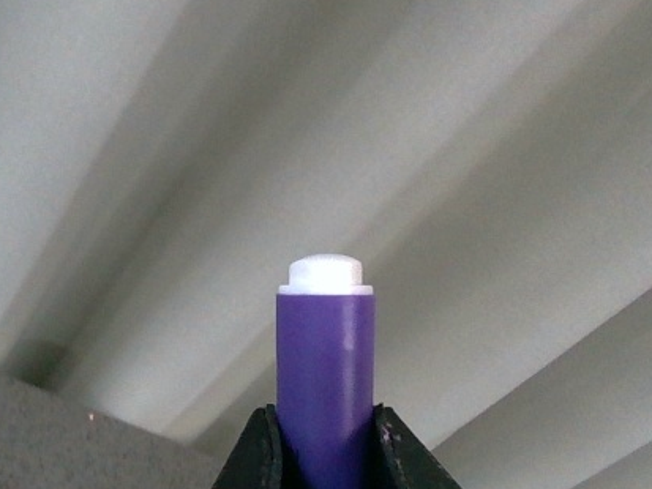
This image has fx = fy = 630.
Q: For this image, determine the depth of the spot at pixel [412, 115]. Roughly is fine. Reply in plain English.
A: 29 cm, roughly.
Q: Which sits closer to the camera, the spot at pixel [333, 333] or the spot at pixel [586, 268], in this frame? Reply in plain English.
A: That's the spot at pixel [333, 333].
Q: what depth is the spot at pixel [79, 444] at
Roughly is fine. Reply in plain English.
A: I'd say 36 cm.
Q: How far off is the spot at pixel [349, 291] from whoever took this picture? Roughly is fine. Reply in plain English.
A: It's roughly 9 cm from the lens.
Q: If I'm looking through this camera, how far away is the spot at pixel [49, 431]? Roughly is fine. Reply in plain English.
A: Roughly 35 cm from the viewpoint.
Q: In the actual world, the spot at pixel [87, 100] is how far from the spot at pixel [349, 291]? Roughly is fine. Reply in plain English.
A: Somewhere around 22 cm.
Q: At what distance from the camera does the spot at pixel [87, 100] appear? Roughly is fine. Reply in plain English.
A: Its depth is about 27 cm.
